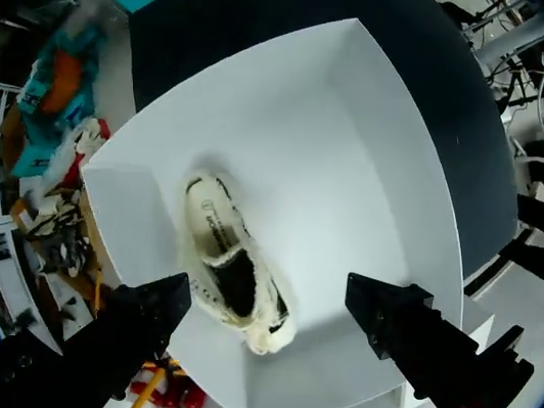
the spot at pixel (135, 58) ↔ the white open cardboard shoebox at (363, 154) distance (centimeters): 43.2
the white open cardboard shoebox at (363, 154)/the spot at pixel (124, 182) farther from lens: white open cardboard shoebox at (363, 154)
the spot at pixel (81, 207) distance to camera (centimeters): 101.9
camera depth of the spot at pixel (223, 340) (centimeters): 26.6
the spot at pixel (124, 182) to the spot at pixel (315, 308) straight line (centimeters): 31.6
